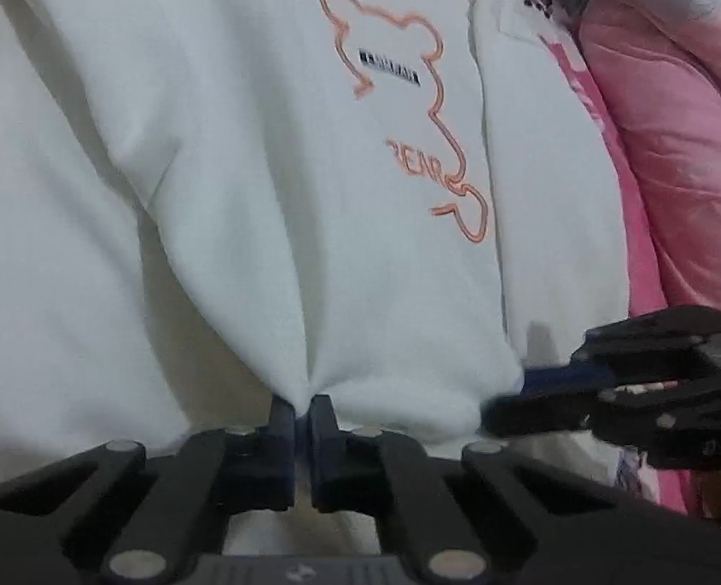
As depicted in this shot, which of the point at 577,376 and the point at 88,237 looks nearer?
the point at 88,237

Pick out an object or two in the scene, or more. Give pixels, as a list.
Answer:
- white sweatshirt (186, 133)

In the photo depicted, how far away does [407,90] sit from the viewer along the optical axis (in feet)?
1.101

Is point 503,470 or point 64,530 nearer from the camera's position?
point 64,530

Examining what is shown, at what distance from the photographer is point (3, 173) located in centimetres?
16.5

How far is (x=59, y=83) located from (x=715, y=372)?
29.8 centimetres

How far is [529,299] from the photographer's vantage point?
1.163 feet

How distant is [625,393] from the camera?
0.636 feet

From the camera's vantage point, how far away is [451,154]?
0.346 meters

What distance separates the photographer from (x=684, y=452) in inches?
6.74

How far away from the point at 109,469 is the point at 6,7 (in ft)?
0.686

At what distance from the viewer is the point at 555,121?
433mm

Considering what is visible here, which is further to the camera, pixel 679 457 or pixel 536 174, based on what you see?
pixel 536 174

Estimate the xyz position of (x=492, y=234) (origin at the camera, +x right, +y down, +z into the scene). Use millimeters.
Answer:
(88, -38, 350)

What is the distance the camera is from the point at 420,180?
31.9cm

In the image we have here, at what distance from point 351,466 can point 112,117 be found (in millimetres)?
155

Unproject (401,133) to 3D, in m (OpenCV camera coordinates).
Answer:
(0.026, -0.096, 0.320)

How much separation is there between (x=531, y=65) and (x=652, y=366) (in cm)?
32.1
